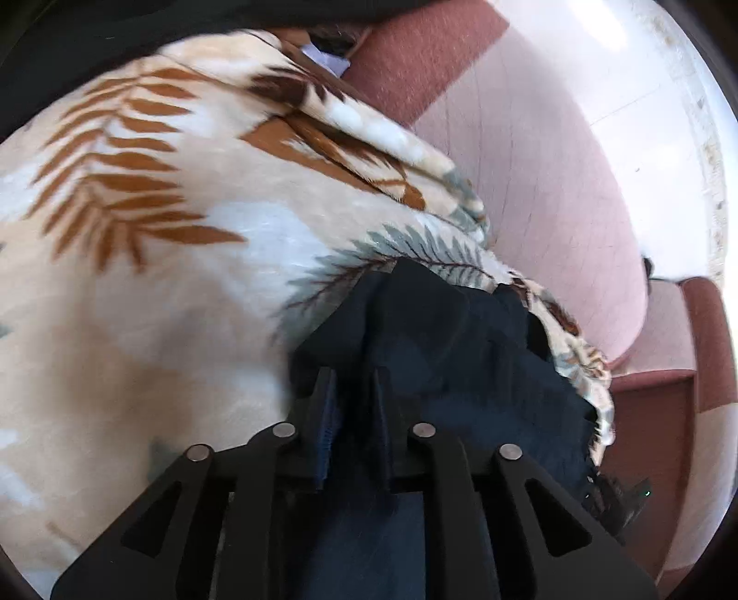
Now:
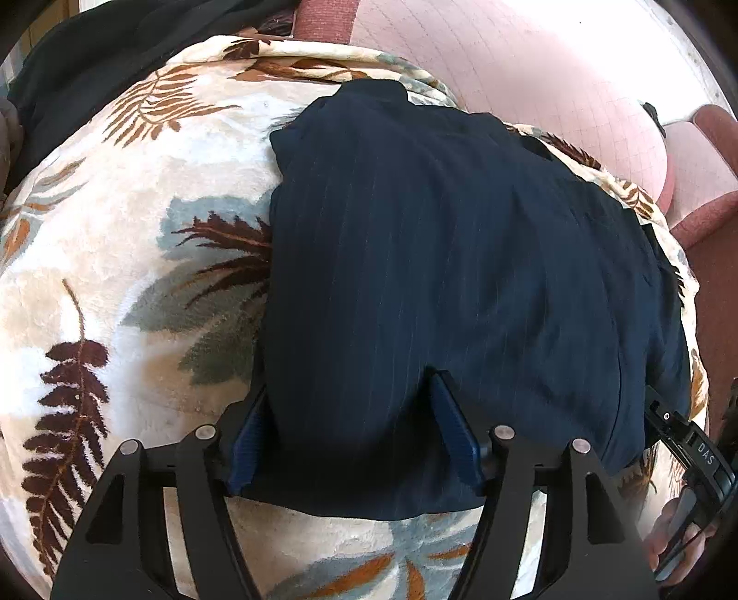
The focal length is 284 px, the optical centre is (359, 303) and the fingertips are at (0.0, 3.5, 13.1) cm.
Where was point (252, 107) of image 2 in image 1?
[262, 244]
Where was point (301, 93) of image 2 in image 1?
[334, 212]
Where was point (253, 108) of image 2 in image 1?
[264, 246]
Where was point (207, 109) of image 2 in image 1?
[192, 226]
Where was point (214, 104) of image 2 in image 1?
[205, 213]
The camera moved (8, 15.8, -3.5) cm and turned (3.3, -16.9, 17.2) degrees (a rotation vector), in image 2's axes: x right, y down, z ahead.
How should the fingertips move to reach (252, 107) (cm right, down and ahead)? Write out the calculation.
Match in image 1: (262, 244)
Lens distortion: too large to triangulate
Depth ≈ 18.9 cm
Right of the camera ≈ -9.2 cm
Down from the camera ≈ -16.9 cm
Offset = (right, down, depth) − fingertips = (-9.2, -16.9, 18.9) − (0.0, 3.5, 13.1) = (-9.2, -20.4, 5.8) cm
Between the fingers? no
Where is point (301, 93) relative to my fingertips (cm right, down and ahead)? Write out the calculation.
Match in image 1: (334, 212)
Lens distortion: too large to triangulate
Depth ≈ 21.5 cm
Right of the camera ≈ -5.6 cm
Down from the camera ≈ -20.3 cm
Offset = (right, down, depth) − fingertips = (-5.6, -20.3, 21.5) − (0.0, 3.5, 13.1) = (-5.6, -23.8, 8.4) cm
Between the fingers? no
